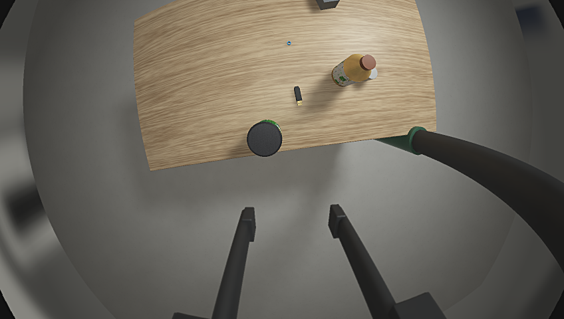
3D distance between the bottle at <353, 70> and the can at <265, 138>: 23.0 cm
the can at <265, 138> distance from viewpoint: 39.2 cm
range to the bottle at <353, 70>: 34.2 cm
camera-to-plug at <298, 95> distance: 46.8 cm
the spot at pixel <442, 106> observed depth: 121.5 cm
